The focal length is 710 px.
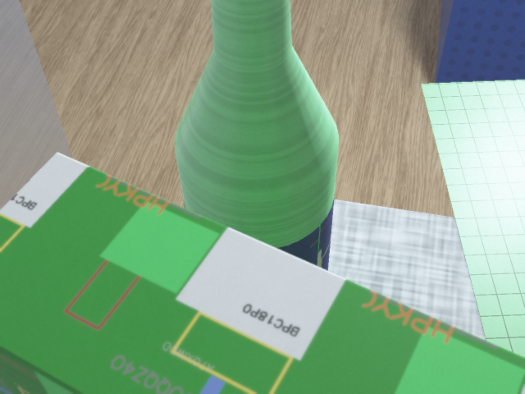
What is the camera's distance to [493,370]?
0.144 meters

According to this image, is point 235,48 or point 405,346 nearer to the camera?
point 405,346

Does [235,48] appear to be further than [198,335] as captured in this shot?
Yes

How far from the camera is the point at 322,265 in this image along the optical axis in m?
0.374

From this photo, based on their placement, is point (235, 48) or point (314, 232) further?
point (314, 232)

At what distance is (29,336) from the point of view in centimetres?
15.1

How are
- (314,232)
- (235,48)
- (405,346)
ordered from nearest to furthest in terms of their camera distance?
(405,346)
(235,48)
(314,232)

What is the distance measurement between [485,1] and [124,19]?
104.2cm

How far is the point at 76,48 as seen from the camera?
201.7cm

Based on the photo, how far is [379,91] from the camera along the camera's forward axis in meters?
1.874

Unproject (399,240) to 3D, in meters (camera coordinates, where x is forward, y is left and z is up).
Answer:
(0.515, -0.100, -0.032)

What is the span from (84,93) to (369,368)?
184.8 cm

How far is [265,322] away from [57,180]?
0.219 ft

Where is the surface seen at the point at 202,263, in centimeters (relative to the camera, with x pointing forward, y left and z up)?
(16.2, 1.4, -1.5)

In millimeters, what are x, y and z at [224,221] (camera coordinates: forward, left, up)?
(318, 17, -11)

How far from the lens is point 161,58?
6.499ft

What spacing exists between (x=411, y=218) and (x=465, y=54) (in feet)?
4.360

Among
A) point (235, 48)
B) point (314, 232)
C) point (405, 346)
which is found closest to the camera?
point (405, 346)

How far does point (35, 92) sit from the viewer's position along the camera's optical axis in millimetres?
512

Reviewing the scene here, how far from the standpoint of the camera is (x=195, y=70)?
6.385 feet

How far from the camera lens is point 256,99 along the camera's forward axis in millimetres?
282

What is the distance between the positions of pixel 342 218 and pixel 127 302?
384mm

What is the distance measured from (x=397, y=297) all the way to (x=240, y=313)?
348mm
